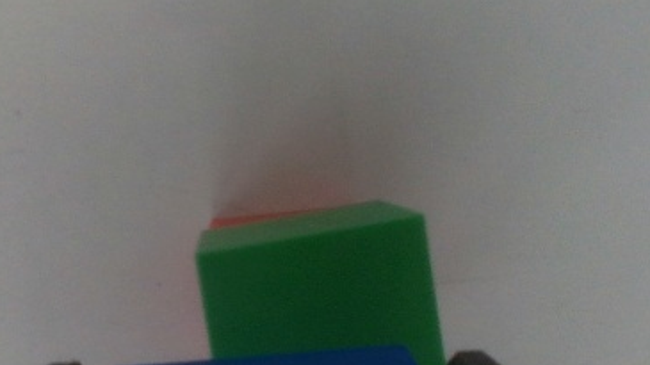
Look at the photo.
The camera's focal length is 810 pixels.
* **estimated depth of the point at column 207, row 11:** 25.1 centimetres
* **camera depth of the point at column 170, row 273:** 25.0 centimetres
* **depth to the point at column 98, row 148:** 24.5 centimetres
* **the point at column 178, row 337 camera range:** 25.2 centimetres
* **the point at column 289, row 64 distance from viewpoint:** 25.6 centimetres
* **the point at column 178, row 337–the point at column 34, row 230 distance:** 5.6 centimetres
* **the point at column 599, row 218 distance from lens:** 27.9 centimetres
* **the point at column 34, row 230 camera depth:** 24.3 centimetres
